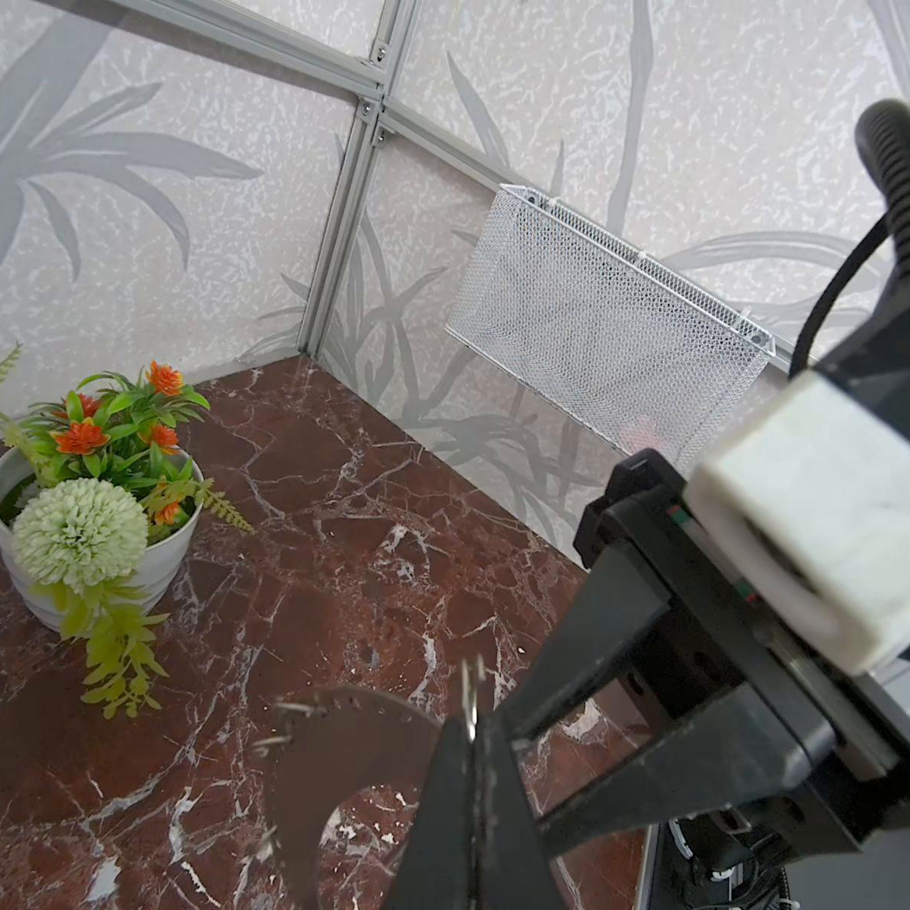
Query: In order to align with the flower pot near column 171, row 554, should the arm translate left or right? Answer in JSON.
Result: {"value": "left"}
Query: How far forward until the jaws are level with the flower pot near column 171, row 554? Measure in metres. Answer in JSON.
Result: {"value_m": 0.255}
